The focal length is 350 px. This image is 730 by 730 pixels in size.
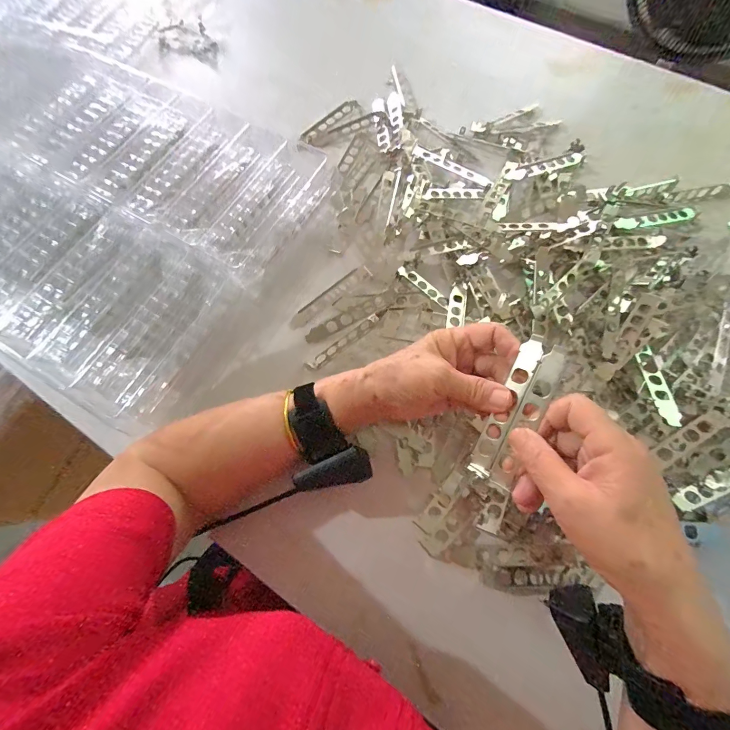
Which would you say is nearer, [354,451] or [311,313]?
[354,451]

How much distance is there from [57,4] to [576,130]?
100.5 cm

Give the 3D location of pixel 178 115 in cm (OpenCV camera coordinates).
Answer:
(-24.4, -32.6, 46.3)

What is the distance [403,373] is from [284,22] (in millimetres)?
738

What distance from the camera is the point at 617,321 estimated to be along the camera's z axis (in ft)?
1.299

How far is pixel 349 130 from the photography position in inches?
21.39

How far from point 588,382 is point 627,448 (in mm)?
192

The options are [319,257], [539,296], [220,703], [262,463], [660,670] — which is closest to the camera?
[220,703]

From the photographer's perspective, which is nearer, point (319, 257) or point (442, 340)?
point (442, 340)

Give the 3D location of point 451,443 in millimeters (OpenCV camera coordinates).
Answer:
(94, 85, 385)

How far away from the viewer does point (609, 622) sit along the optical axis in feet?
0.855

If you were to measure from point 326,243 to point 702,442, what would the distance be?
1.531 ft

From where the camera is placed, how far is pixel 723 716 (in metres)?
0.201

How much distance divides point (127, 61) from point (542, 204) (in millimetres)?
754

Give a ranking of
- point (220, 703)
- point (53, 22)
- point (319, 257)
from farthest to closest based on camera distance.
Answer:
point (53, 22) → point (319, 257) → point (220, 703)

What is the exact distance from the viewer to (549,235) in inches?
17.64

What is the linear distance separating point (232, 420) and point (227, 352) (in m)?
0.116

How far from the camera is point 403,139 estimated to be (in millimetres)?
527

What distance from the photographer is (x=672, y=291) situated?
411 mm

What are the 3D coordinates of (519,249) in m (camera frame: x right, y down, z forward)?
(0.199, -0.149, 0.457)

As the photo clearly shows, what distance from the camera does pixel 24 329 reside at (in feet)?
1.157

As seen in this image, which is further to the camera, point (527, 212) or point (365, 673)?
point (527, 212)

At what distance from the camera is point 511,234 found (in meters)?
0.457
